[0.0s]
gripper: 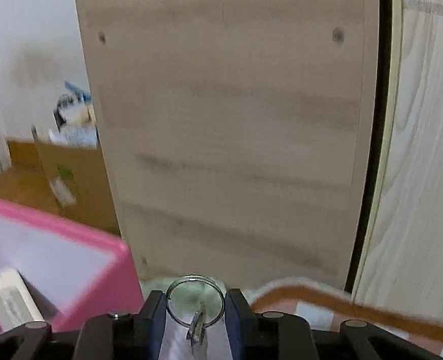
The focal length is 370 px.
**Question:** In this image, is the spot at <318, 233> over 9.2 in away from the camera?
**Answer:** Yes

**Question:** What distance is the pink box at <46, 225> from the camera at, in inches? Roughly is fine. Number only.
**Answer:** 8

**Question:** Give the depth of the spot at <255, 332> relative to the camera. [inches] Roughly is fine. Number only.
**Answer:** 4

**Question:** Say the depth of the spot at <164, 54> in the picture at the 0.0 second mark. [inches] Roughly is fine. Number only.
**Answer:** 20

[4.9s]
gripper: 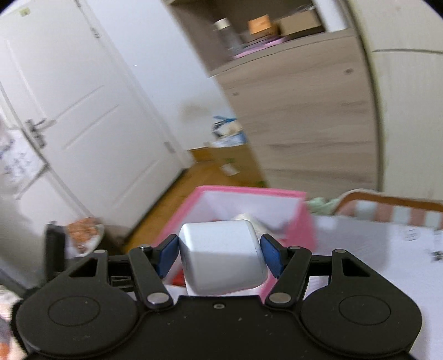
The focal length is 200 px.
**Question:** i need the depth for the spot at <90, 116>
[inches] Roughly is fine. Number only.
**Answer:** 40

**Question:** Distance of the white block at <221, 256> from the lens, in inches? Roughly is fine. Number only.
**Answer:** 5

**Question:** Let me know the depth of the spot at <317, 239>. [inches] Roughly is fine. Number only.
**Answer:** 12

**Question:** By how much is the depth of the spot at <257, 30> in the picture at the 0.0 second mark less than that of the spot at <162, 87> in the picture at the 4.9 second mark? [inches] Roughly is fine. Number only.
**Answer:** 30

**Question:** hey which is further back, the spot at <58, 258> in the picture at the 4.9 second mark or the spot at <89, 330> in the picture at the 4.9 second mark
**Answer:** spot at <58, 258> in the picture at the 4.9 second mark

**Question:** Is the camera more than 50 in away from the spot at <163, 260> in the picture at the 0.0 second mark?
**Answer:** No

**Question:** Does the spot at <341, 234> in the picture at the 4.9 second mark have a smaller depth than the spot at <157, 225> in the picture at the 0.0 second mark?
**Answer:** Yes

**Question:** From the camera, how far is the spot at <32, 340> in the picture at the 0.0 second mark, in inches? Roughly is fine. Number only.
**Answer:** 3

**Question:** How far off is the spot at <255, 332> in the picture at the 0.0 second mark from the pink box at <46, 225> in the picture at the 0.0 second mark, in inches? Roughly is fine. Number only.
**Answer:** 6

